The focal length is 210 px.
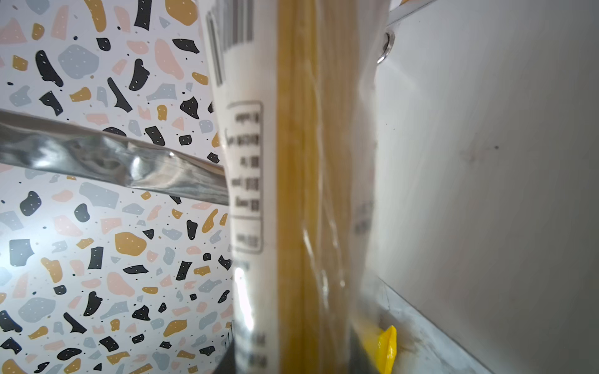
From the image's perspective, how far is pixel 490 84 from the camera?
11.4cm

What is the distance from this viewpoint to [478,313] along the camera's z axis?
0.097m

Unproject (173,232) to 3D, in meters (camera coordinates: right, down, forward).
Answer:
(-0.301, 0.111, 0.523)

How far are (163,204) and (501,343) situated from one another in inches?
22.74

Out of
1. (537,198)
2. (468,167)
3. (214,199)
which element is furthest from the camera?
(214,199)

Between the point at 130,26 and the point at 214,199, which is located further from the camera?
the point at 130,26

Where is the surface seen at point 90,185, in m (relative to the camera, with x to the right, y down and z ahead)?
(-0.435, 0.001, 0.448)

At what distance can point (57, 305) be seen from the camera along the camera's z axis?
0.473 metres

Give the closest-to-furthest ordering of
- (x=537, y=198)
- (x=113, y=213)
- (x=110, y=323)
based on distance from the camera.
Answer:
(x=537, y=198)
(x=113, y=213)
(x=110, y=323)

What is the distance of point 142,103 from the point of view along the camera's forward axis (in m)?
0.446

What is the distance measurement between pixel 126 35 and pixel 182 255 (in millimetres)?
465

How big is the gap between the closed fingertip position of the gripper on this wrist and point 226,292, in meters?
0.597

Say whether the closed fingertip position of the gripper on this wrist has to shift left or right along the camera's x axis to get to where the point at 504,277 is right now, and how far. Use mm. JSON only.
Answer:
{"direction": "right", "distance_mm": 94}

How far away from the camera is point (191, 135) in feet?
1.611

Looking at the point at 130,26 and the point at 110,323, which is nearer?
the point at 130,26

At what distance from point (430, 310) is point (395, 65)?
0.566 ft

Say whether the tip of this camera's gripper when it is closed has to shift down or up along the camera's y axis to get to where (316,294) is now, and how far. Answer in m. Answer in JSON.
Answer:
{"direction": "up", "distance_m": 0.024}

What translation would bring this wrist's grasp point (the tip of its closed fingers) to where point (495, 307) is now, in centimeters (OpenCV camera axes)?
(9.0, 0.0, -0.2)

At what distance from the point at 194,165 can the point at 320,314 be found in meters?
0.140

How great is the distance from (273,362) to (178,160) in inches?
5.59

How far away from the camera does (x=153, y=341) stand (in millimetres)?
563

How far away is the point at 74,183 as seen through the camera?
43.8cm

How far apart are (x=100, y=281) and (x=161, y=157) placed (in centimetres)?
54.8

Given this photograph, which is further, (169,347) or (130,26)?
(169,347)

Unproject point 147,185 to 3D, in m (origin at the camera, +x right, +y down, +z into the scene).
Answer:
(-0.108, 0.000, 0.155)

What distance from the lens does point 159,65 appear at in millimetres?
440

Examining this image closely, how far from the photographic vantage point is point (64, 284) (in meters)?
0.469
